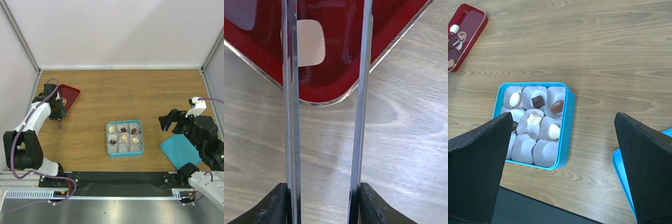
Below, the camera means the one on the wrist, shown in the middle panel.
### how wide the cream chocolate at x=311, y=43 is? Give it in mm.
18 mm.

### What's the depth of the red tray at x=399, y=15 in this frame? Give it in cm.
18.5 cm.

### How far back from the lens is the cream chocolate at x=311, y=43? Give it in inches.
7.5 in.

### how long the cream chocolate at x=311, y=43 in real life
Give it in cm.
2.9 cm.

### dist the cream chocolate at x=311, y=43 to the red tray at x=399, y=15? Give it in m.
0.057 m.

